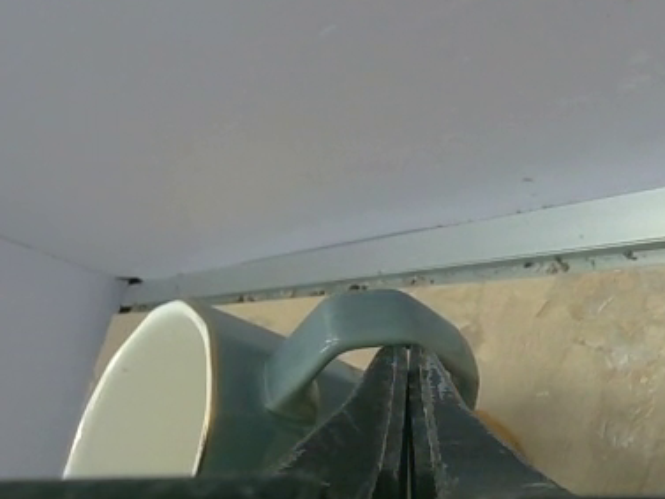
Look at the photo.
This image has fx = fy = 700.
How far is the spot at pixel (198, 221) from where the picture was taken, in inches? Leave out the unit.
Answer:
17.4
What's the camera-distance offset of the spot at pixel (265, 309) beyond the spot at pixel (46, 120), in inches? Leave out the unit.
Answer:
2.2
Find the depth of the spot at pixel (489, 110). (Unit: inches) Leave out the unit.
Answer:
9.1
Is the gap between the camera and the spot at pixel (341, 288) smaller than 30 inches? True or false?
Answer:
true
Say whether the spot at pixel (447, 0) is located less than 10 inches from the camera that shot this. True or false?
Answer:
true
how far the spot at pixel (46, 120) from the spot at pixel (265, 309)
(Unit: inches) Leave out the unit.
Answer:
5.9
